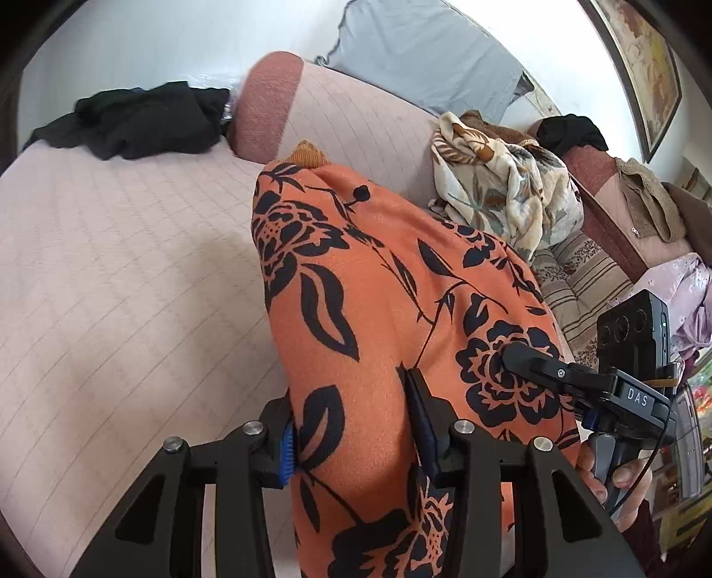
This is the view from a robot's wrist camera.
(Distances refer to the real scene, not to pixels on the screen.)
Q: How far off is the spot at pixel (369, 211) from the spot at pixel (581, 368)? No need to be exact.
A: about 17 cm
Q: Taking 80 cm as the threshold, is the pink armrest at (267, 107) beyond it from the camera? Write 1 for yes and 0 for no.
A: 0
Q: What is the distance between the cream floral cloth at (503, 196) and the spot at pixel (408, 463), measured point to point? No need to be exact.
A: about 60 cm
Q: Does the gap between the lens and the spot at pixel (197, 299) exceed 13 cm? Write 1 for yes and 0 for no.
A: 1
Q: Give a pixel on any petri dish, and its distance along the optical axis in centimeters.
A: petri dish not found
